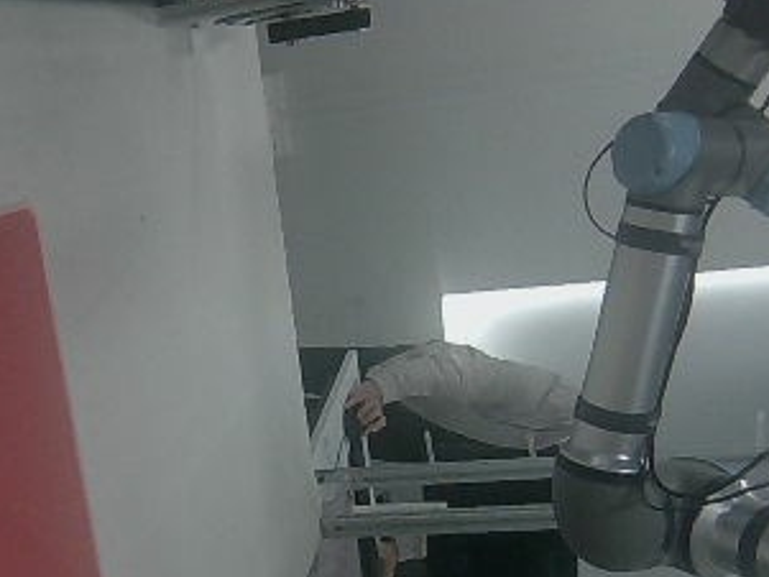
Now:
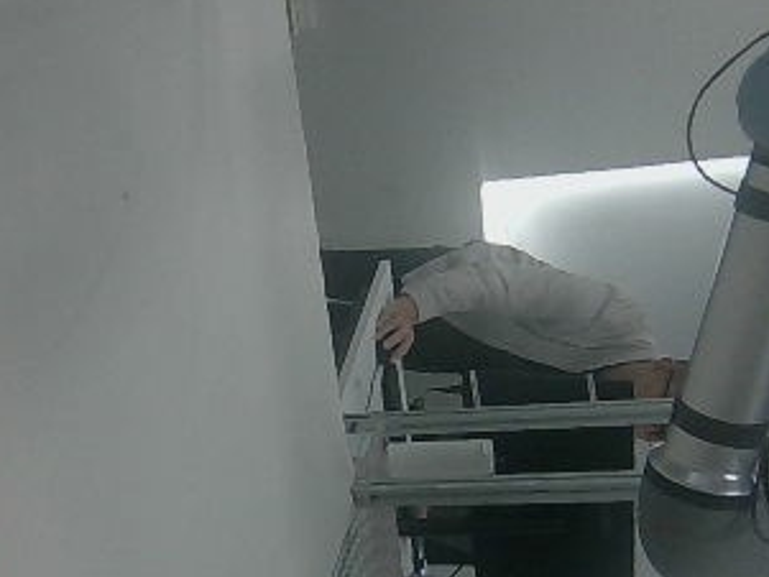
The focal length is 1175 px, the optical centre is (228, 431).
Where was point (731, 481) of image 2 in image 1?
[624, 461]
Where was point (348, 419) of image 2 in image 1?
[318, 473]
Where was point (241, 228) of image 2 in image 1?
[227, 269]
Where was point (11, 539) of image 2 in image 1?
hidden
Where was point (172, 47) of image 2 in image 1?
[176, 115]
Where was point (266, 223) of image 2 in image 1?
[248, 272]
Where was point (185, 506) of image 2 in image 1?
[180, 474]
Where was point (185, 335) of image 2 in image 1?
[182, 339]
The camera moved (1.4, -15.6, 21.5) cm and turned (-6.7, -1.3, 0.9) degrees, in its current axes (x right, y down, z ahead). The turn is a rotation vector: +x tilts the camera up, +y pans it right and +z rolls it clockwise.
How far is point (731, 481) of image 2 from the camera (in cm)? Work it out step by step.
Match in image 1: (624, 461)
Lens distortion: small
With the camera's turn undone = (624, 461) rotated by (6.7, 1.3, -0.9) degrees = (655, 316)
Shift in y = 316 - 481 = -165 px
Pixels from centre = 316 - 431 = -115 px
Depth = (focal length * move down - pixels from centre * move ahead) / shift = (1175 * (-15.6) - (-115) * 21.5) / (-165) = (-18330 - (-2472.5)) / (-165) = -15857.5 / (-165) = 96.1 cm
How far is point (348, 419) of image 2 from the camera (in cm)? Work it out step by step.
Match in image 1: (318, 473)
Lens distortion: small
With the camera's turn undone = (318, 473) rotated by (6.7, 1.3, -0.9) degrees = (345, 334)
Shift in y = 334 - 419 = -85 px
Pixels from centre = 334 - 431 = -97 px
Depth = (focal length * move down - pixels from centre * move ahead) / shift = (1175 * (-15.6) - (-97) * 21.5) / (-85) = (-18330 - (-2085.5)) / (-85) = -16244.5 / (-85) = 191.1 cm
